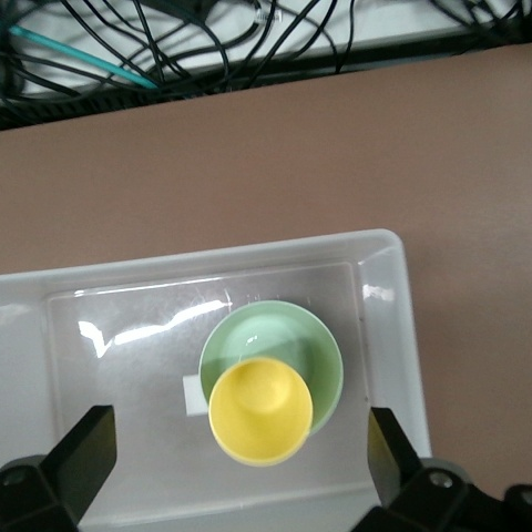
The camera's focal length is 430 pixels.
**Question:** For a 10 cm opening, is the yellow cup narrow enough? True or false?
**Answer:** True.

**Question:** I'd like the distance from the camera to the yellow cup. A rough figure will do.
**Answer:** Approx. 36 cm.

